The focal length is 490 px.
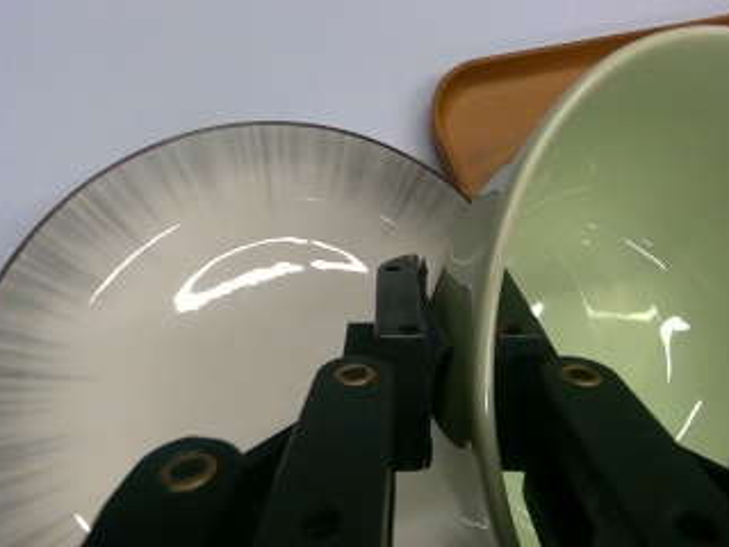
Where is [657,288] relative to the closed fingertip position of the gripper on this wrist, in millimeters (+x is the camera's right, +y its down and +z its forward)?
(70, -2, 28)

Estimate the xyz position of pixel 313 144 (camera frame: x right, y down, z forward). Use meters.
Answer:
(-0.019, -0.048, 0.185)

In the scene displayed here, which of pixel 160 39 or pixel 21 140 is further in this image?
pixel 160 39

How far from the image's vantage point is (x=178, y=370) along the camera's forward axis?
0.174 meters

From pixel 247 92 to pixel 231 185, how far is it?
0.051m

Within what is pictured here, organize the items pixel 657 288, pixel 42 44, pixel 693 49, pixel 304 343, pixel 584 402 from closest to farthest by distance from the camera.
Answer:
1. pixel 584 402
2. pixel 693 49
3. pixel 657 288
4. pixel 304 343
5. pixel 42 44

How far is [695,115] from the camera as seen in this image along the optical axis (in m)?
0.099

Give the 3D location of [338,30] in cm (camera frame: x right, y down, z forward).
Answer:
(-1.2, -11.3, 22.9)

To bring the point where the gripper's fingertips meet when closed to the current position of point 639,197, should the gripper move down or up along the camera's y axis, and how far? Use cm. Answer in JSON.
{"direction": "up", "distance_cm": 2.7}

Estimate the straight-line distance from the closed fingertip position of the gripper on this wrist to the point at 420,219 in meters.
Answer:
0.085

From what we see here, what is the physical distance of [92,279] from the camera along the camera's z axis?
0.553 ft

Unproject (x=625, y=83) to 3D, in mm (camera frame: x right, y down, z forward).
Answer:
(50, -37, 92)

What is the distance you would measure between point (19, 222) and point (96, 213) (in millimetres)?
42

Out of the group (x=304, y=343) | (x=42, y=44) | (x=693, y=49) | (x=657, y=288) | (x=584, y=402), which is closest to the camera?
(x=584, y=402)

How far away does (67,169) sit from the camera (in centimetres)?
19.2

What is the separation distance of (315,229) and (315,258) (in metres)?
0.012

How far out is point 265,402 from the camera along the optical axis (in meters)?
0.177

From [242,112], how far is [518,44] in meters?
0.142

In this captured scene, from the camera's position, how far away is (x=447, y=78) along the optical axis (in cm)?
21.7

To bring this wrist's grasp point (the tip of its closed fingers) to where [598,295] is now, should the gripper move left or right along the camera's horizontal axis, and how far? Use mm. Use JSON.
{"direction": "right", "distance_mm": 52}

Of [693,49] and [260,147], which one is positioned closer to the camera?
[693,49]

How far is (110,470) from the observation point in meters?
0.162

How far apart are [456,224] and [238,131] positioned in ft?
0.285

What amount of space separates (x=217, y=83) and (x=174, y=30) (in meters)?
0.031

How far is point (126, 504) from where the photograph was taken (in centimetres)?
5.4

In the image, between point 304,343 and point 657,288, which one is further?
point 304,343

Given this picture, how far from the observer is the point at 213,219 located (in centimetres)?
18.6
